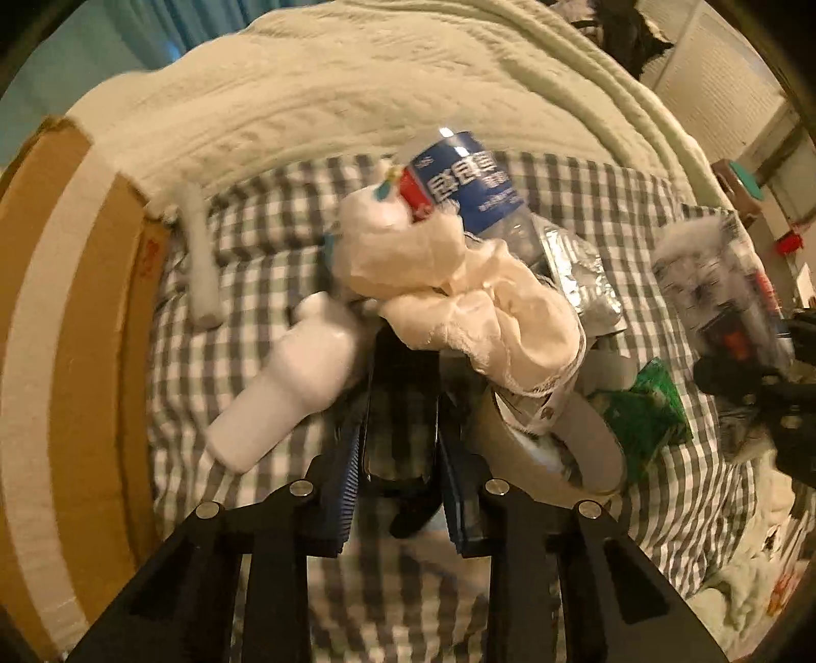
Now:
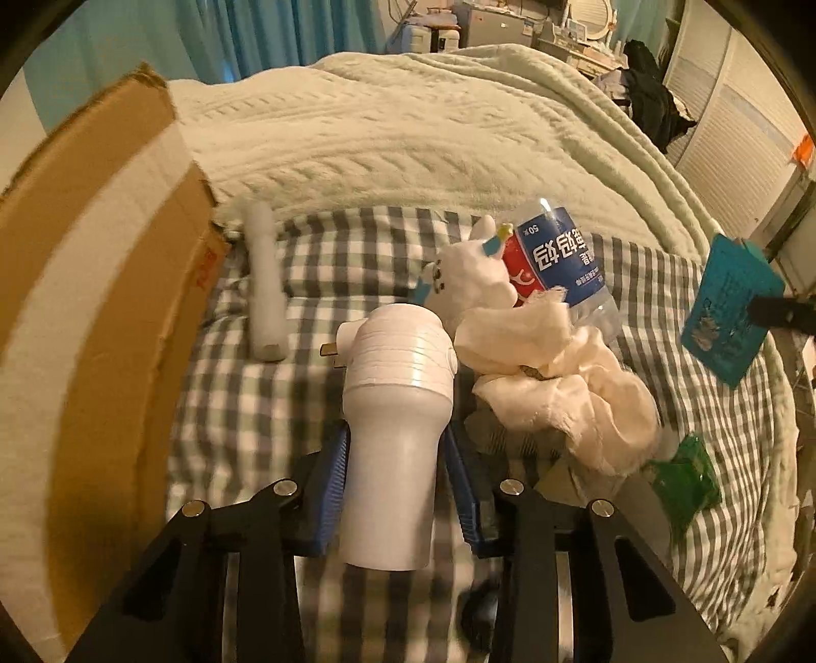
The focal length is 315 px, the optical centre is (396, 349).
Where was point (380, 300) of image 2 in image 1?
[302, 252]
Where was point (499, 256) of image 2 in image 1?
[391, 198]
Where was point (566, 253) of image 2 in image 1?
[466, 179]
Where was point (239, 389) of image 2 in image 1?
[189, 358]
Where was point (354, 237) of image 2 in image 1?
[272, 199]
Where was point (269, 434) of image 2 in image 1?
[215, 393]
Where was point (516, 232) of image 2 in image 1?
[409, 168]
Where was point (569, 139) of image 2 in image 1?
[508, 60]
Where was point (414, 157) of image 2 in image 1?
[324, 108]
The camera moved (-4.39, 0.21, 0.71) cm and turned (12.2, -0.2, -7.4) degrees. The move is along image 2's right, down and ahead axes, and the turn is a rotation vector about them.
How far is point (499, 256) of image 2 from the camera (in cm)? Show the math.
Same point in image 1: (391, 198)
Lens distortion: too large to triangulate
Estimated depth ≈ 13.8 cm
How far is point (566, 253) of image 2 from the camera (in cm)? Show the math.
Same point in image 1: (466, 179)
Lens distortion: too large to triangulate
Estimated depth ≈ 13.8 cm
